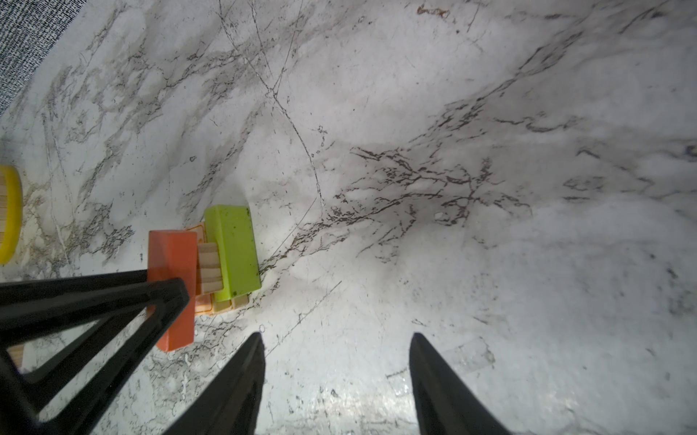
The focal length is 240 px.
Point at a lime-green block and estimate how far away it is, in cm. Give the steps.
Location: (228, 219)
Edge pixels: (226, 205), (238, 295)
Span in pixels = √((238 − 226)² + (295 − 205)²) = 91 px
Real span ≈ 5.9 cm
Distance = focal length × real span / span in pixels = 240 × 5.9 / 91 = 15.6 cm
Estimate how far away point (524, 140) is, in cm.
12.0
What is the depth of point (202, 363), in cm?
20.6
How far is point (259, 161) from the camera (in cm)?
19.0
